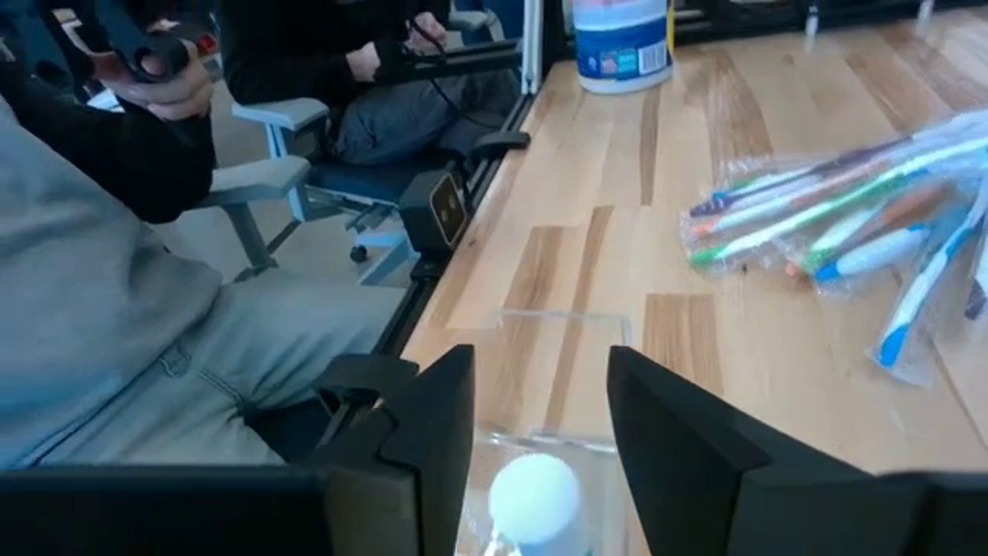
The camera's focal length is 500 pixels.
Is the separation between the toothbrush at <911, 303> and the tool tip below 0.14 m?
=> No
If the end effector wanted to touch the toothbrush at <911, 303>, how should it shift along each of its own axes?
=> 0.192 m to the right, 0.039 m down, 0.127 m forward
